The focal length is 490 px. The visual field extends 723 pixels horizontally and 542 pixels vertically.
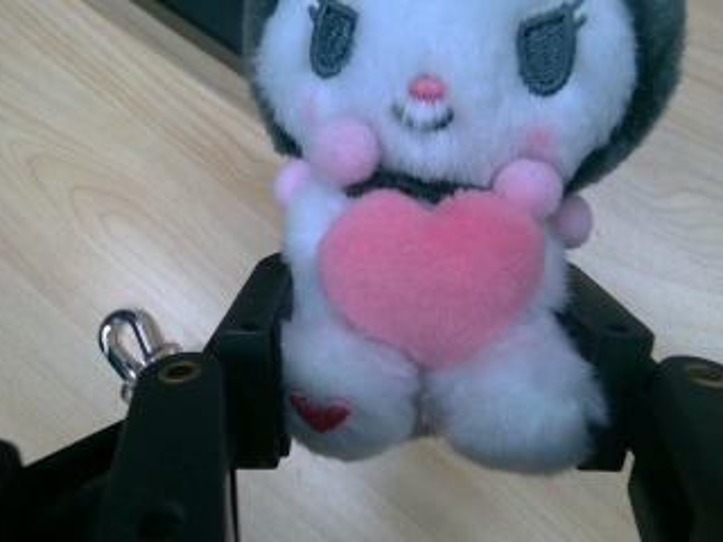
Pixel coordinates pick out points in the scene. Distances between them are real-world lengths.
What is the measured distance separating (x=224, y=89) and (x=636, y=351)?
217 mm

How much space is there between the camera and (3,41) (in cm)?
25.5

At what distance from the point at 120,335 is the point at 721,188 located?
10.41 inches

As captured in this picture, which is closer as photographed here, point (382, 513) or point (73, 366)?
point (382, 513)

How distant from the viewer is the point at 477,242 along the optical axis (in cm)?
5.8

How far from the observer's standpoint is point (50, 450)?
0.717 feet

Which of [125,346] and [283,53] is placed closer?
[283,53]

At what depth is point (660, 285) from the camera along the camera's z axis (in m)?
0.194

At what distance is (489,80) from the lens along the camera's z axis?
5.8 centimetres

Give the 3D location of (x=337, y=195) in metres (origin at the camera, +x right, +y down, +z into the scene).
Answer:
(-0.003, -0.010, 0.065)

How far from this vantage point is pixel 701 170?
198 mm

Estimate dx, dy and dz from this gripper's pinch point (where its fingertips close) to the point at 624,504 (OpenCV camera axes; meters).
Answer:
(0.089, 0.083, 0.072)

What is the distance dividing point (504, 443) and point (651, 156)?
0.615 feet

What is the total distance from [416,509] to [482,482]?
0.028 meters

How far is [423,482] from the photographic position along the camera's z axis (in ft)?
0.641

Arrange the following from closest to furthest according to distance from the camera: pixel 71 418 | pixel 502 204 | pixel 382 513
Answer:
pixel 502 204 → pixel 382 513 → pixel 71 418

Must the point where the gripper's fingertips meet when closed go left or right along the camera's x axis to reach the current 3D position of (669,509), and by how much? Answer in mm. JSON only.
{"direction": "right", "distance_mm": 27}

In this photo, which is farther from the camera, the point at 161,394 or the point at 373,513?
the point at 373,513

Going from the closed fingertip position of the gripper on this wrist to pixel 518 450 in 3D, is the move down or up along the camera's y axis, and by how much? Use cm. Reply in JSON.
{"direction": "down", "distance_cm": 1.6}

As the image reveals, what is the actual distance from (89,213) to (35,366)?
7.4 centimetres

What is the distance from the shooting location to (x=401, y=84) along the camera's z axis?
6.0 centimetres

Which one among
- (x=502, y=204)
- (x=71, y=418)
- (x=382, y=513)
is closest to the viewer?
(x=502, y=204)

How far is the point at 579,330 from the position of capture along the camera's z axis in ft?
0.248

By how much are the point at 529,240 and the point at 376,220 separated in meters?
0.019

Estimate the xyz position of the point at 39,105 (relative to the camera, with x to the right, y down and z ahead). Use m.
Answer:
(-0.160, -0.083, 0.247)

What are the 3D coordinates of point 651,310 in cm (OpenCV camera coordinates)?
(11.6, 1.6, 19.3)

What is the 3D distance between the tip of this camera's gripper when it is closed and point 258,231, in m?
0.125
